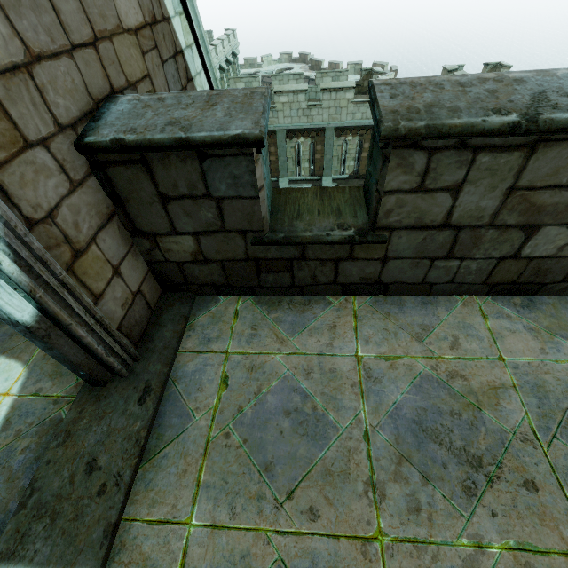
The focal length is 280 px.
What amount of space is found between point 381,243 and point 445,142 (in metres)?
0.84

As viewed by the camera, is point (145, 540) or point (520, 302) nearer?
point (145, 540)

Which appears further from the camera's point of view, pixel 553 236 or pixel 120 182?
pixel 553 236

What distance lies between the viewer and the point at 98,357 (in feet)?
7.12

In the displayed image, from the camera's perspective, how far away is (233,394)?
2.34m

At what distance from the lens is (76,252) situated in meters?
1.95

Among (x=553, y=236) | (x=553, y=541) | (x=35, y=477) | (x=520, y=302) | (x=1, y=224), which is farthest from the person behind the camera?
(x=520, y=302)

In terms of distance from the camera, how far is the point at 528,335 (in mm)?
2533

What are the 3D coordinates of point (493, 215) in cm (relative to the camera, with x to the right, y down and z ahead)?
(162, -53, 219)

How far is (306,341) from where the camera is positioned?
2631 mm

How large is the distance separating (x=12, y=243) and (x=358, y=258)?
2363mm

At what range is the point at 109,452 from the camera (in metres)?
2.05

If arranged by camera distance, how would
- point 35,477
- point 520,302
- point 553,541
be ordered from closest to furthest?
point 553,541 < point 35,477 < point 520,302

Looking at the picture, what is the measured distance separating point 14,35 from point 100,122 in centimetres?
55

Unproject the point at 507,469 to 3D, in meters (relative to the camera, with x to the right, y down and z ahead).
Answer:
(1.48, 1.23, 1.88)

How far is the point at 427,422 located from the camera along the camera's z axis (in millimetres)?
2105

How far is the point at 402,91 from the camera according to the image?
6.43 ft

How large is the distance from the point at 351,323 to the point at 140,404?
76.4 inches

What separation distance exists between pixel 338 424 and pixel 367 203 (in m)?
1.82

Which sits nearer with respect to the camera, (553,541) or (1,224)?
(1,224)

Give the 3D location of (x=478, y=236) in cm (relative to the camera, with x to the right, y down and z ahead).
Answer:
(160, -39, 233)

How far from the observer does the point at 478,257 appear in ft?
8.19

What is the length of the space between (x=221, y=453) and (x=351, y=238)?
1927 millimetres
